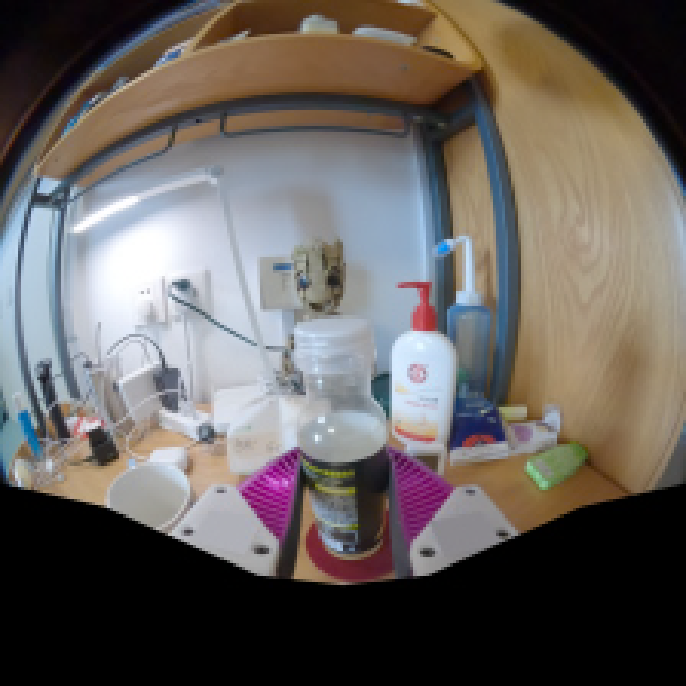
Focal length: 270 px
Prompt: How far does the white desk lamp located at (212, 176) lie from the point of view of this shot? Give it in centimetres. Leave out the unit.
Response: 31.5

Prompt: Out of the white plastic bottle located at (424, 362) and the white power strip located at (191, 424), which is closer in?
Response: white plastic bottle

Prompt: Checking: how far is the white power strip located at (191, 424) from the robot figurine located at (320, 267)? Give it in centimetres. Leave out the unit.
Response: 28.6

